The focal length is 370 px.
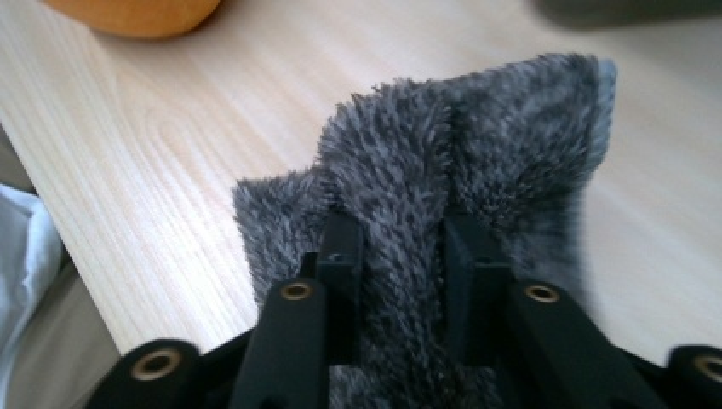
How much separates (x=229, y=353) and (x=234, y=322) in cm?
9.7

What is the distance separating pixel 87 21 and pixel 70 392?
222 mm

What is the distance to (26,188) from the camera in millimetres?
290

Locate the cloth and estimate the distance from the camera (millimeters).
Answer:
(511, 135), 92 millimeters

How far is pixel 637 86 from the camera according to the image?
17.8cm

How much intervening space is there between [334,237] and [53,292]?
0.28 metres

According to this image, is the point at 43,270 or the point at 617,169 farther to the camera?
the point at 43,270

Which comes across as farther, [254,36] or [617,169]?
[254,36]

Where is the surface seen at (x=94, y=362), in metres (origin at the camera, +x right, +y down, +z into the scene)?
(-0.171, 0.101, 0.236)

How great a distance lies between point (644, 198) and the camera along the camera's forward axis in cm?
15.8

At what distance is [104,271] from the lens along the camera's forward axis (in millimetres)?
171

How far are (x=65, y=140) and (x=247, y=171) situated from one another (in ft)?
0.36

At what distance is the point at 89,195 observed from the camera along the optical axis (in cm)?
18.7

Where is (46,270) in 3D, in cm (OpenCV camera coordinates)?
(-23.0, 4.7, 26.9)

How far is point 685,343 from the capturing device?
137mm

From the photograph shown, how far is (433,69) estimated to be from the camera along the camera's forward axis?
194mm

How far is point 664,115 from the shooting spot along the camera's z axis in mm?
171

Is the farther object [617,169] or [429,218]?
[617,169]
